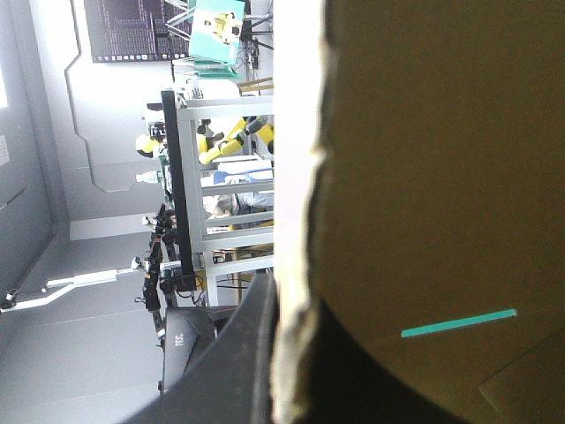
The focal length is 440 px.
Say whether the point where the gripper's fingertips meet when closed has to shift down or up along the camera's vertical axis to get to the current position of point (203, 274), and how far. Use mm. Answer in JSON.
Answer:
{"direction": "down", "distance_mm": 344}

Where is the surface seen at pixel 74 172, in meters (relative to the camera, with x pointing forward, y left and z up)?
(5.204, 2.418, 0.210)

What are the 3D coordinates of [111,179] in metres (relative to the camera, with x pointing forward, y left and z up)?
(5.314, 2.027, 0.129)

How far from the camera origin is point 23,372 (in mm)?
3296

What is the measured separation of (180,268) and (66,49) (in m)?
3.928

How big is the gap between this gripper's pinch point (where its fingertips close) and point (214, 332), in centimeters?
147.0

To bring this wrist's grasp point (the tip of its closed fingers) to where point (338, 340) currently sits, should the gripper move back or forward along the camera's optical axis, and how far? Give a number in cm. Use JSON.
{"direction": "back", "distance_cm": 3.8}

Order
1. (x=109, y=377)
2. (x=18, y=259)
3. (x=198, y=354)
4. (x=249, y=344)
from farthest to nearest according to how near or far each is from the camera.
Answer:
(x=18, y=259)
(x=109, y=377)
(x=198, y=354)
(x=249, y=344)

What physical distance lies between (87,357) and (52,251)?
2.093 metres

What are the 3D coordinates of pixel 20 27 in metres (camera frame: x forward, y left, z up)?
(4.649, 2.721, 1.716)

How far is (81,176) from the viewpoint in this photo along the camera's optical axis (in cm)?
523.1

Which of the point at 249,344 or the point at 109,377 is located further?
the point at 109,377

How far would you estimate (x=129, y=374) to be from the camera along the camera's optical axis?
327.4cm

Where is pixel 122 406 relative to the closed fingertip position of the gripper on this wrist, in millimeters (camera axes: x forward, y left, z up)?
(2930, 1085, -1466)

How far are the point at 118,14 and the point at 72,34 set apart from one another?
54.1 centimetres

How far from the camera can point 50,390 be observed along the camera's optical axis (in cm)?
315.7

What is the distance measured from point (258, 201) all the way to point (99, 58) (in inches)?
111.90

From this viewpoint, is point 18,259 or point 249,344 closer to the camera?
point 249,344

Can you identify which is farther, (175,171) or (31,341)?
(31,341)

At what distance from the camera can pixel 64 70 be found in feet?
16.007

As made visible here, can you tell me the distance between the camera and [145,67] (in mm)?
5064

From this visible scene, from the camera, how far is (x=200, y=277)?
196.8 centimetres

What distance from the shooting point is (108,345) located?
351.5 centimetres

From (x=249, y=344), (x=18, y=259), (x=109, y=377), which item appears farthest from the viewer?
(x=18, y=259)

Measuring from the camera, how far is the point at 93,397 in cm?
310.7

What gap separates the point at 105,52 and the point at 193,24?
7.910 ft

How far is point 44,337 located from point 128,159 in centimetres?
232.2
